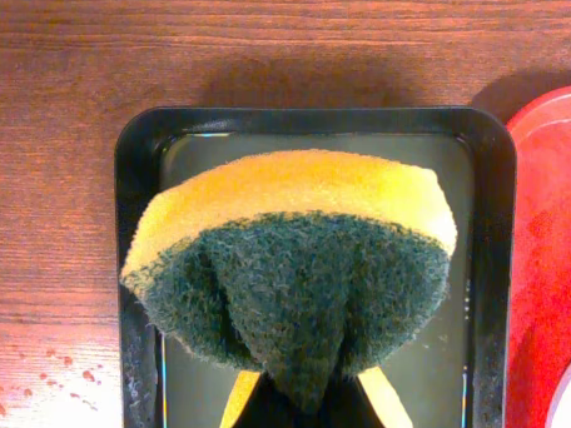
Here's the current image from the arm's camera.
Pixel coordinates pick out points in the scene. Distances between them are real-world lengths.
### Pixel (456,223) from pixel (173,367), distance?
182 millimeters

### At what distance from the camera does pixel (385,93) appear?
225 millimeters

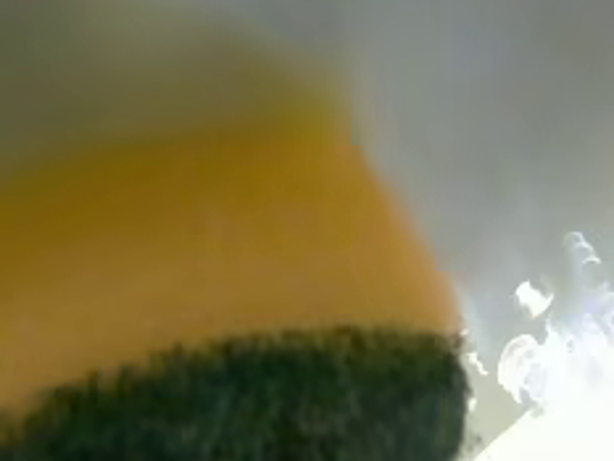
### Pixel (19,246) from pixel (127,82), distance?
16 millimeters

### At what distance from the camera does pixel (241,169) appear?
75 millimeters

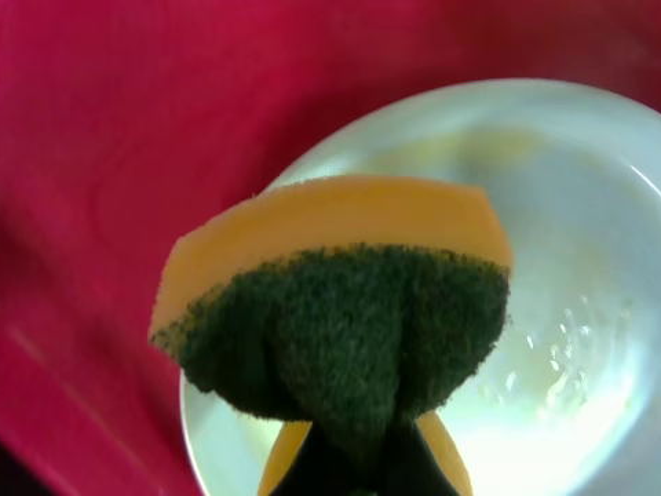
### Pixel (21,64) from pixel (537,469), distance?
211 millimeters

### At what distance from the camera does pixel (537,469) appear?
162 millimeters

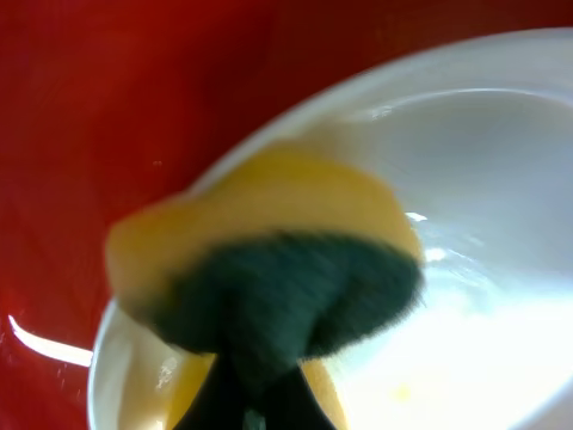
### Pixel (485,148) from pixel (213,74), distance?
70 millimeters

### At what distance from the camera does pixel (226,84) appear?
83 millimeters

